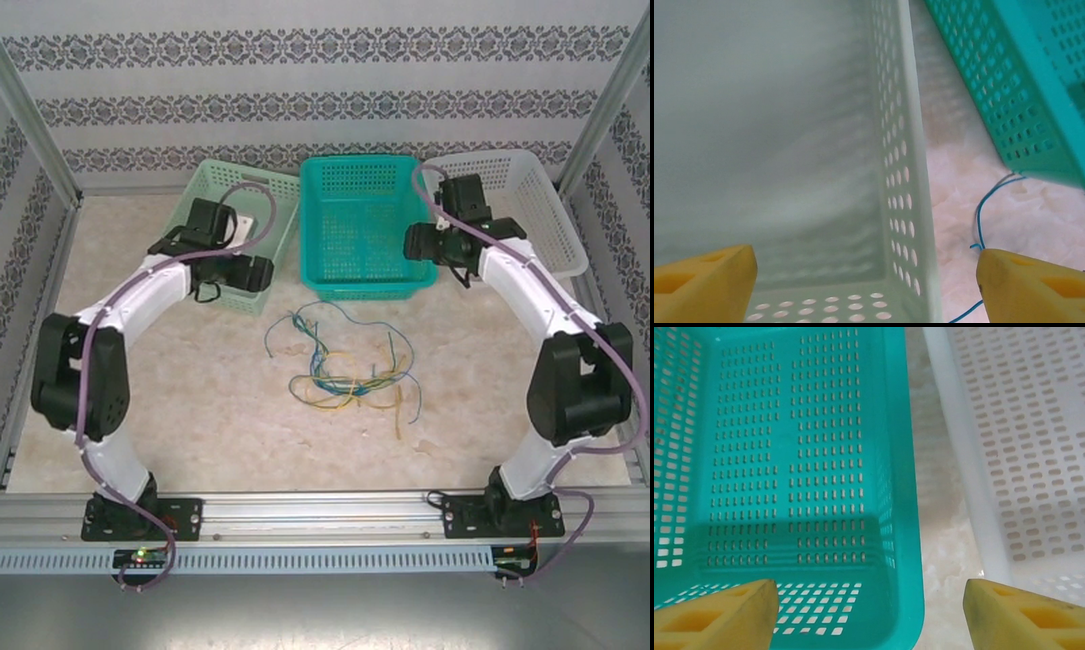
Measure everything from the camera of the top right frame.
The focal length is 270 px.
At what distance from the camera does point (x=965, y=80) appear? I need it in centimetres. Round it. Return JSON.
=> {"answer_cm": 22}
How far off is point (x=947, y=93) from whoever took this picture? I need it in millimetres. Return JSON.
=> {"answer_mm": 230}
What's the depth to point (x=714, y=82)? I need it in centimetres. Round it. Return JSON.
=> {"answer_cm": 21}
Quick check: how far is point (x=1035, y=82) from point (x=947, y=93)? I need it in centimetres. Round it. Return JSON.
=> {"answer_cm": 11}
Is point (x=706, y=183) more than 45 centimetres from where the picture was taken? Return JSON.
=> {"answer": false}
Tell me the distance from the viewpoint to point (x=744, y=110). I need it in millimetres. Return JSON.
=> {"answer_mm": 211}
